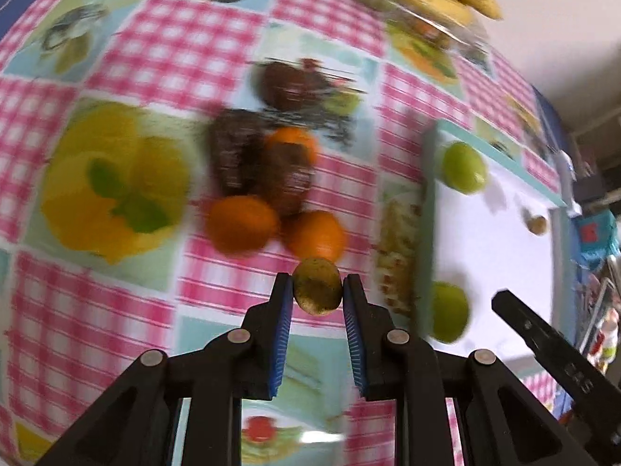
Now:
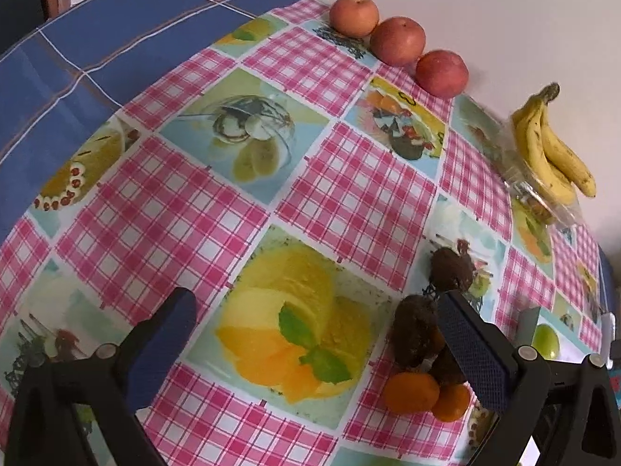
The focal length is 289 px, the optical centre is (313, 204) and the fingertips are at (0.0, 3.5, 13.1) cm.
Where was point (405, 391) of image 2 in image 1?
[224, 222]
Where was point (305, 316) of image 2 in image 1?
[111, 166]
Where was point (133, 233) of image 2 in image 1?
out of view
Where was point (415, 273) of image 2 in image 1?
[244, 99]
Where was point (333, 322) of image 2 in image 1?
[142, 165]
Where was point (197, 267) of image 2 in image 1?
[25, 157]
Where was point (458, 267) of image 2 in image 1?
[285, 74]
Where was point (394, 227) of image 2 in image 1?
[211, 61]
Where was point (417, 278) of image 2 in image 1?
[246, 103]
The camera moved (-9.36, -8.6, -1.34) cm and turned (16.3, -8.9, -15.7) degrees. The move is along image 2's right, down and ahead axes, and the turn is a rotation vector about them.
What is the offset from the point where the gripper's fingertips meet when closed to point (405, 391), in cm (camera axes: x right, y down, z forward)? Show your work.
Match in image 1: (224, 222)
Lens distortion: too large to triangulate
Estimated depth ~ 15.5 cm
Right of the camera ~ 6.1 cm
Down from the camera ~ 12.3 cm
From the fingertips = (right, down, depth) - fingertips = (6.1, 12.3, 15.5) - (0.0, 3.5, 13.1) = (6.1, 8.8, 2.4) cm
Is that point where the fingertips would close? no
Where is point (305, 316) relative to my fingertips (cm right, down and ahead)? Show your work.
Match in image 1: (111, 166)
Lens distortion: too large to triangulate
Estimated depth ~ 18.9 cm
Right of the camera ~ -0.6 cm
Down from the camera ~ 7.7 cm
From the fingertips = (right, down, depth) - fingertips = (-0.6, 7.7, 18.9) - (0.0, 3.5, 13.1) = (-0.6, 4.2, 5.8) cm
Is that point where the fingertips would close? no
